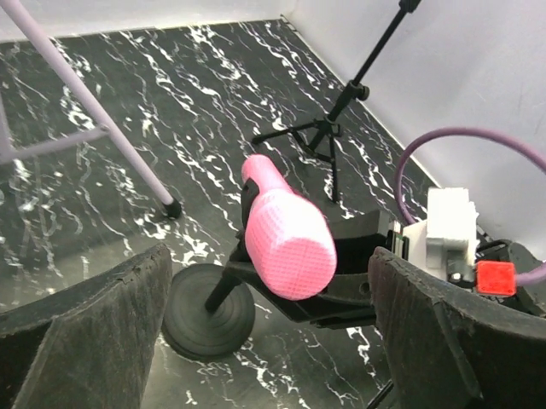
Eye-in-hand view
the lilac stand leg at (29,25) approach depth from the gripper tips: 0.207 m.
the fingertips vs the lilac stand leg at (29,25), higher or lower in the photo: Lower.
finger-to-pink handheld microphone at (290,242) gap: 0.018 m.
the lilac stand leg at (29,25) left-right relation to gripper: Left.
